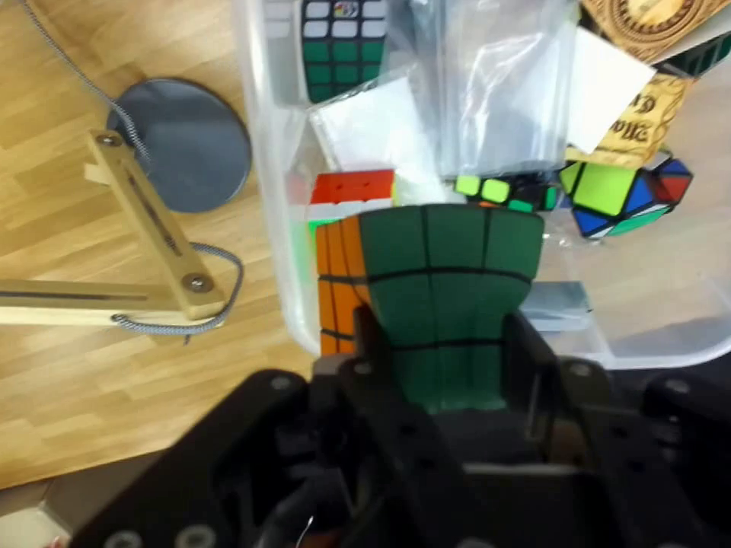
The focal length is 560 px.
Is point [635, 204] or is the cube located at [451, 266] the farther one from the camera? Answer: point [635, 204]
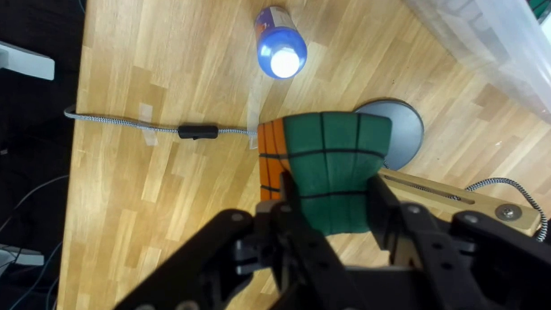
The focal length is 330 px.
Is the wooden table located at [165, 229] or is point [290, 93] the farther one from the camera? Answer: the wooden table located at [165, 229]
